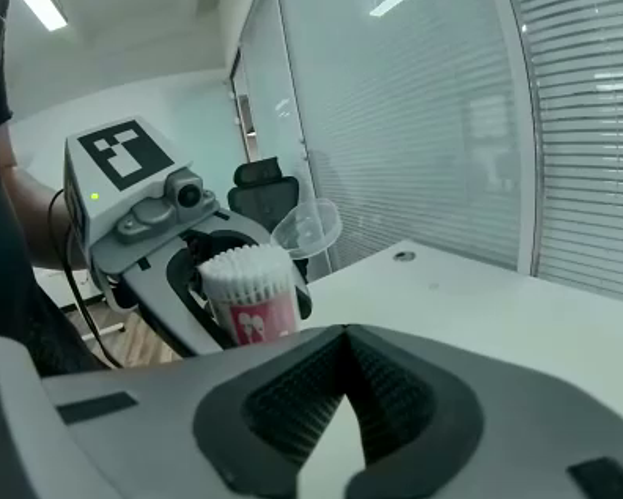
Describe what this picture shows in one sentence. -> A hand-held gripper with a black-and-white marker and a camera on top holds a tub of cotton swabs near a white table, with another gripper's jaws in the foreground and an office chair and glass partition behind.
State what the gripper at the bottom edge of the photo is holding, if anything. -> Nothing; its jaws are empty
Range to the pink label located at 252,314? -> 5 inches
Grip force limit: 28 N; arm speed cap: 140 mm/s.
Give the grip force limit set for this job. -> 28 N
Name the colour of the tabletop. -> White
